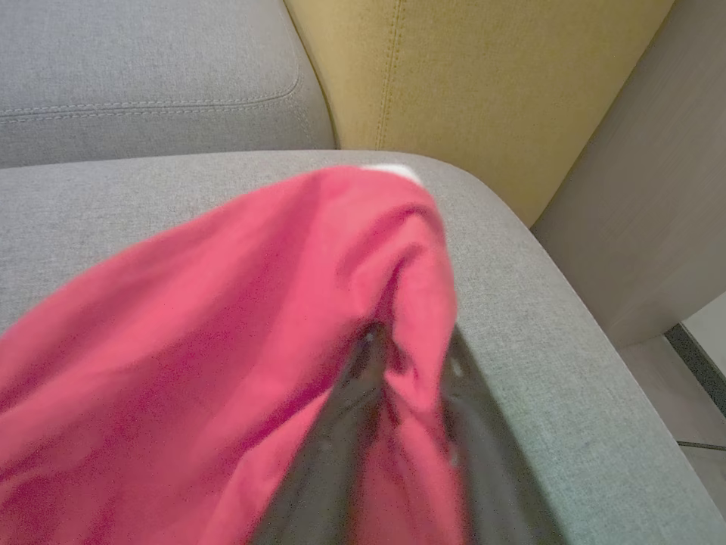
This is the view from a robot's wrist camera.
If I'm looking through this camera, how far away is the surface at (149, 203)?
It's roughly 23 centimetres from the lens.
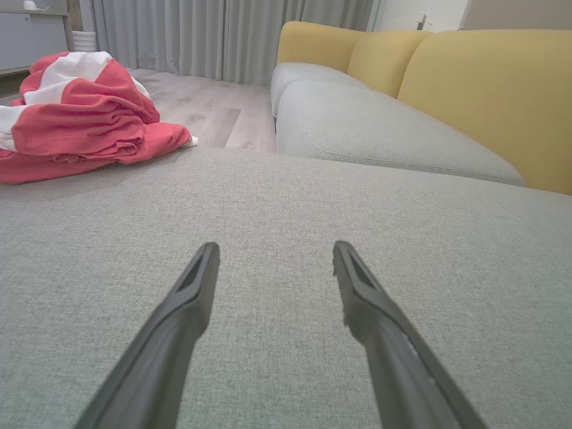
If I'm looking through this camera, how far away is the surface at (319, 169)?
It's roughly 40 centimetres from the lens.
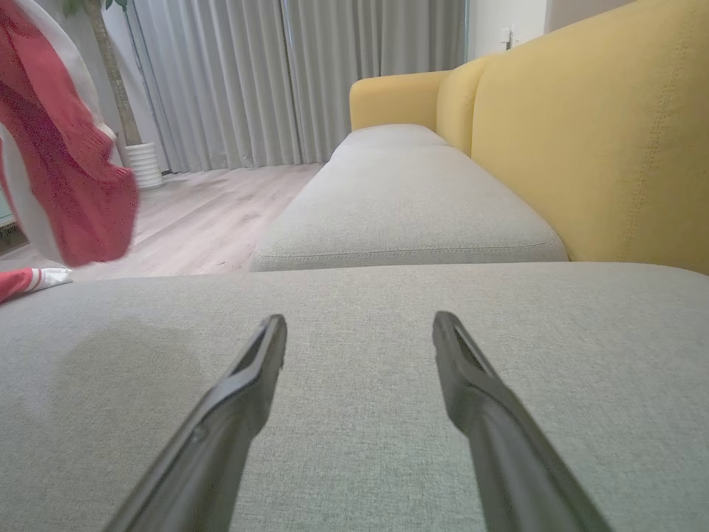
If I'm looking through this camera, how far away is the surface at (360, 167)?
It's roughly 112 centimetres from the lens.
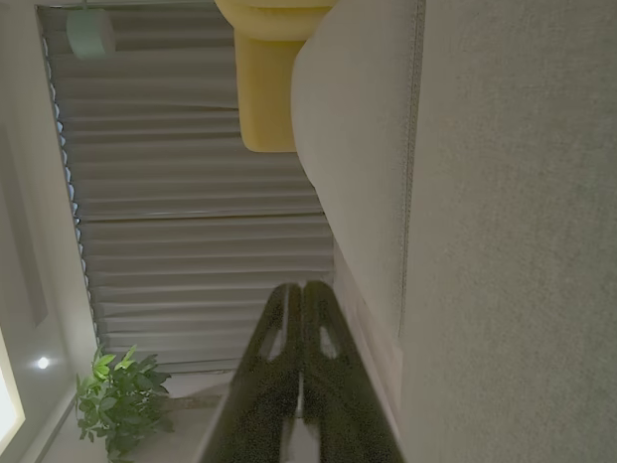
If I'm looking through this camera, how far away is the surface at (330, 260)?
It's roughly 407 centimetres from the lens.
